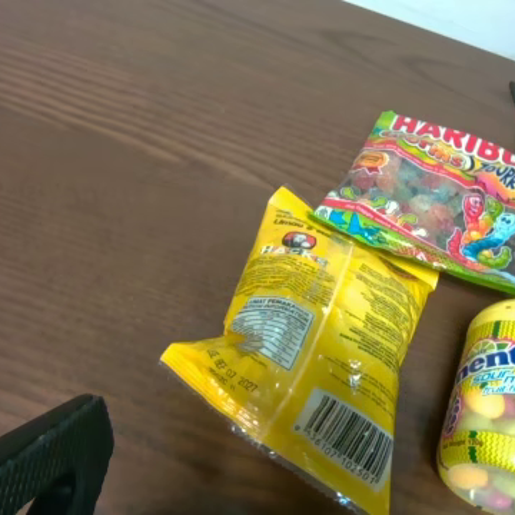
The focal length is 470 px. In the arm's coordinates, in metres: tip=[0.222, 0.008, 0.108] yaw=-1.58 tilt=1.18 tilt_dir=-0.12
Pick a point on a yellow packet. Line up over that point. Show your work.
Yellow packet: at (295, 374)
Where the gripper would land: below the image
Error right in the image ≈ 0.012 m
Error up in the image ≈ 0.051 m
Image right, in the arm's axes = (cos(yaw), sin(yaw)) = (cos(-1.58), sin(-1.58)) = (-0.009, -1.000)
Image up, in the arm's axes = (-sin(yaw), cos(yaw)) = (1.000, -0.009)
Move = error right × image right + error up × image up = 0.012 × (-0.009, -1.000) + 0.051 × (1.000, -0.009) = (0.051, -0.012) m
Target = tip + move = (0.222, 0.008) + (0.051, -0.012) = (0.273, -0.004) m
Length of the move = √(0.051² + (-0.012)²) = 0.052 m
Lined up to begin with (within 0.02 m)? 0.052 ≥ 0.02, so no
